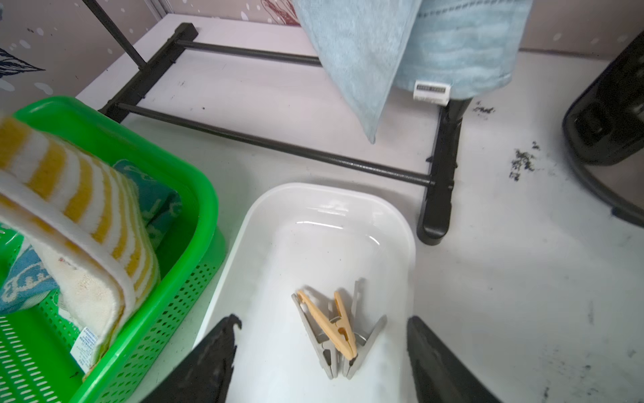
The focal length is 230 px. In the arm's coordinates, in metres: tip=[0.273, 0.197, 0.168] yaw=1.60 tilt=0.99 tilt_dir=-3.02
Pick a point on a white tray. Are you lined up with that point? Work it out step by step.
White tray: at (320, 237)
Going straight down, the gripper lands at: (341, 333)
Offset right in the image ≈ -0.023 m
Offset up in the image ≈ 0.096 m
Image right, in the arm's axes = (cos(yaw), sin(yaw)) = (cos(1.60), sin(1.60)) = (-0.029, 1.000)
Image up, in the arm's axes = (-sin(yaw), cos(yaw)) = (-1.000, -0.029)
Move = offset right · image right + offset up · image up = -0.023 · (-0.029, 1.000) + 0.096 · (-1.000, -0.029) = (-0.095, -0.026) m
Target = tip + move = (0.273, 0.197) + (-0.095, -0.026) = (0.178, 0.171) m
Length of the move = √((-0.095)² + (-0.026)²) = 0.098 m
Lined up (within 0.02 m)? 0.098 ≥ 0.02, so no
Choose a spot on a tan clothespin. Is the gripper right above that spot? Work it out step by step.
Tan clothespin: at (338, 330)
Going straight down, the gripper lands at: (341, 333)
Offset right in the image ≈ -0.003 m
Offset up in the image ≈ 0.002 m
Image right, in the arm's axes = (cos(yaw), sin(yaw)) = (cos(1.60), sin(1.60)) = (-0.029, 1.000)
Image up, in the arm's axes = (-sin(yaw), cos(yaw)) = (-1.000, -0.029)
Move = offset right · image right + offset up · image up = -0.003 · (-0.029, 1.000) + 0.002 · (-1.000, -0.029) = (-0.002, -0.003) m
Target = tip + move = (0.273, 0.197) + (-0.002, -0.003) = (0.271, 0.194) m
Length of the move = √((-0.002)² + (-0.003)²) = 0.004 m
Lined up (within 0.02 m)? 0.004 < 0.02, so yes
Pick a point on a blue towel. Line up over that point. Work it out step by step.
Blue towel: at (381, 42)
Going straight down, the gripper lands at: (341, 333)
Offset right in the image ≈ 0.048 m
Offset up in the image ≈ 0.191 m
Image right, in the arm's axes = (cos(yaw), sin(yaw)) = (cos(1.60), sin(1.60)) = (-0.029, 1.000)
Image up, in the arm's axes = (-sin(yaw), cos(yaw)) = (-1.000, -0.029)
Move = offset right · image right + offset up · image up = 0.048 · (-0.029, 1.000) + 0.191 · (-1.000, -0.029) = (-0.192, 0.042) m
Target = tip + move = (0.273, 0.197) + (-0.192, 0.042) = (0.081, 0.239) m
Length of the move = √((-0.192)² + 0.042²) = 0.197 m
Already lined up (within 0.02 m)? 0.197 ≥ 0.02, so no
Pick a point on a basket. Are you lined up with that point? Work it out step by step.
Basket: at (195, 239)
Going straight down, the gripper lands at: (341, 333)
Offset right in the image ≈ -0.115 m
Offset up in the image ≈ 0.062 m
Image right, in the arm's axes = (cos(yaw), sin(yaw)) = (cos(1.60), sin(1.60)) = (-0.029, 1.000)
Image up, in the arm's axes = (-sin(yaw), cos(yaw)) = (-1.000, -0.029)
Move = offset right · image right + offset up · image up = -0.115 · (-0.029, 1.000) + 0.062 · (-1.000, -0.029) = (-0.059, -0.117) m
Target = tip + move = (0.273, 0.197) + (-0.059, -0.117) = (0.214, 0.080) m
Length of the move = √((-0.059)² + (-0.117)²) = 0.131 m
Lined up (within 0.02 m)? 0.131 ≥ 0.02, so no
